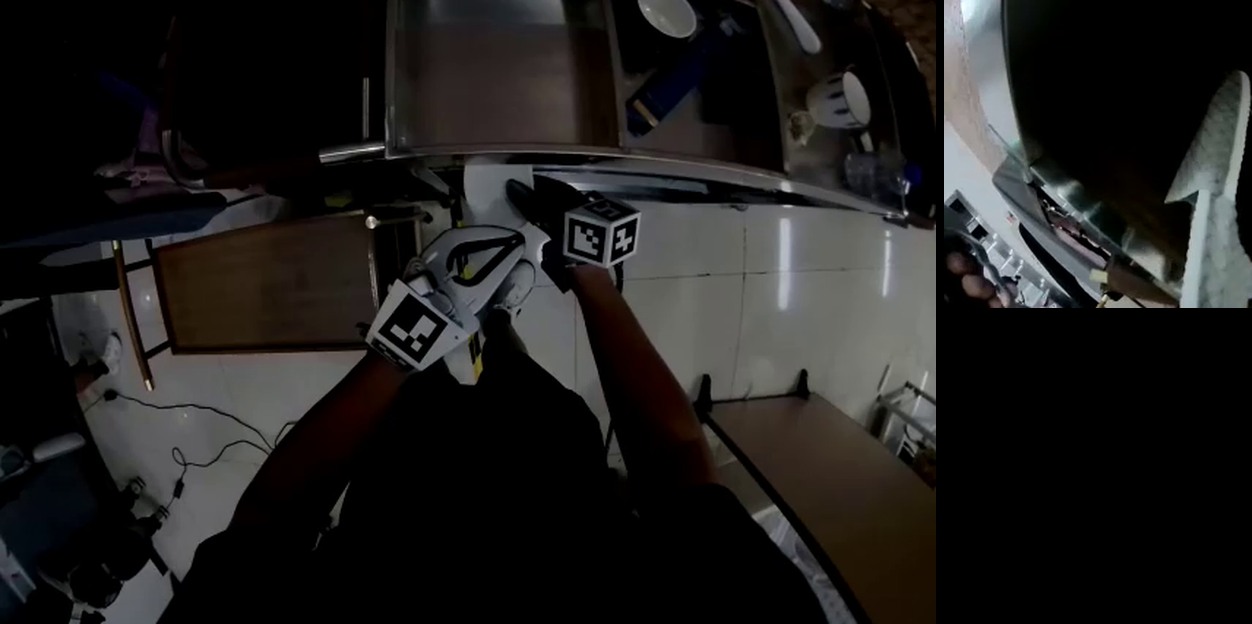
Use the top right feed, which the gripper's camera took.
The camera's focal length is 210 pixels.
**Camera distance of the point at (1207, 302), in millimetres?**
70 mm

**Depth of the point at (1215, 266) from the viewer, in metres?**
0.076 m

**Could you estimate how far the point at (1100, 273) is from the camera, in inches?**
11.7 in

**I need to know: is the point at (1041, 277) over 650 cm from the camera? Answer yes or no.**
no

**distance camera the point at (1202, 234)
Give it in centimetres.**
8.4 cm

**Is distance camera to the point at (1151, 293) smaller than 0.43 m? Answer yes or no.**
yes

